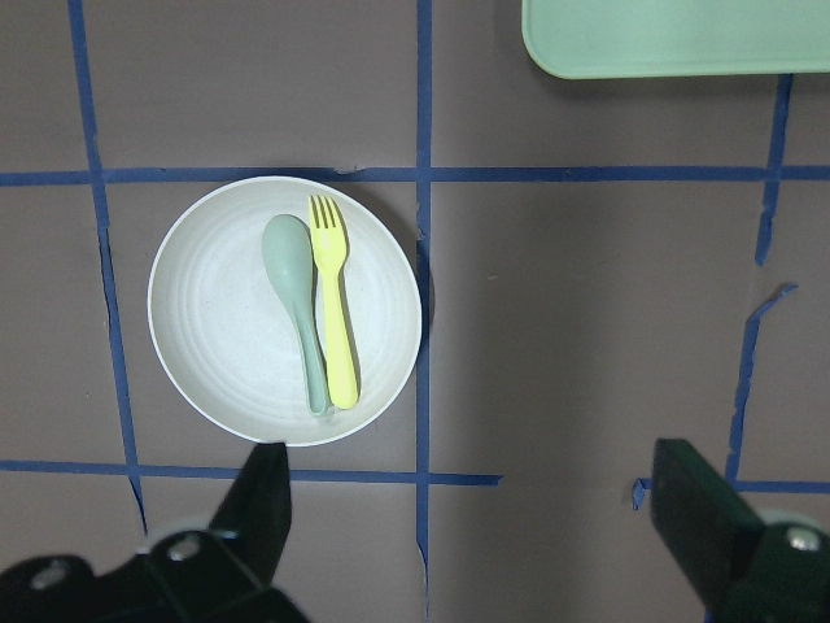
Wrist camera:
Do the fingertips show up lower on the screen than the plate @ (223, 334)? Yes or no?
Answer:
yes
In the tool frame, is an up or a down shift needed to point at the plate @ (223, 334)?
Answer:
down
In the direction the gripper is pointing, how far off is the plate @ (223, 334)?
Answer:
roughly 29.5 centimetres
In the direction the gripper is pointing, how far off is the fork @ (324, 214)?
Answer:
roughly 27.8 centimetres
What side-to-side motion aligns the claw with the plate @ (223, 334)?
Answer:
17.2 centimetres to the left
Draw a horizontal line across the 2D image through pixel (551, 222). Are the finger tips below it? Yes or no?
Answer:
yes
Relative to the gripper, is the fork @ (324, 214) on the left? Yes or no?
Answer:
yes
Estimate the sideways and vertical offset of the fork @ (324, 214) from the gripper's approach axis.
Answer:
8.8 centimetres to the left, then 4.8 centimetres up
